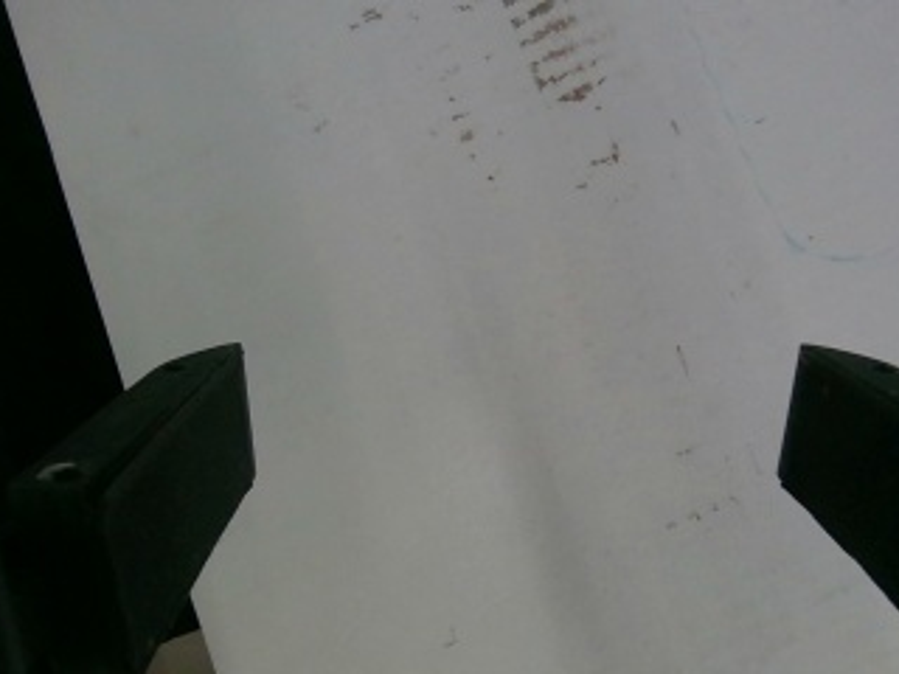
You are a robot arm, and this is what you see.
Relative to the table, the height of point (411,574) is 0.0 cm.
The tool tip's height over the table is 15.6 cm.
